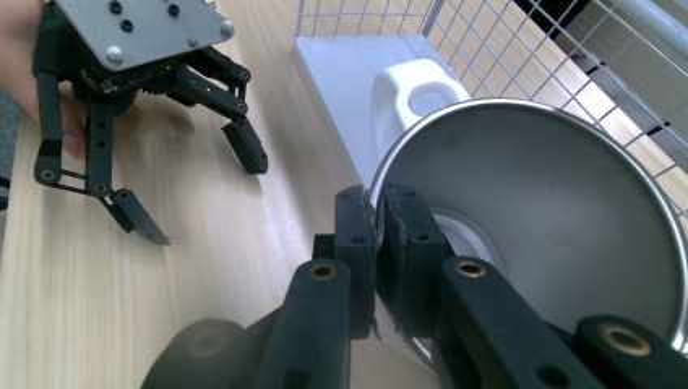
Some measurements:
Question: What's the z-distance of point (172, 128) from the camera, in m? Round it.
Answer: ~0.27 meters

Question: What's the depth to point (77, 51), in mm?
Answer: ~175 millimeters

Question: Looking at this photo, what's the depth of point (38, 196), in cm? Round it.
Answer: ~22 centimeters

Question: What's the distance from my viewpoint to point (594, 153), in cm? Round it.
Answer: ~12 centimeters

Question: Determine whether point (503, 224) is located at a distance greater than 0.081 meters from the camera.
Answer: yes

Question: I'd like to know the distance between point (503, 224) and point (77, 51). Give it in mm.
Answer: ~228 millimeters

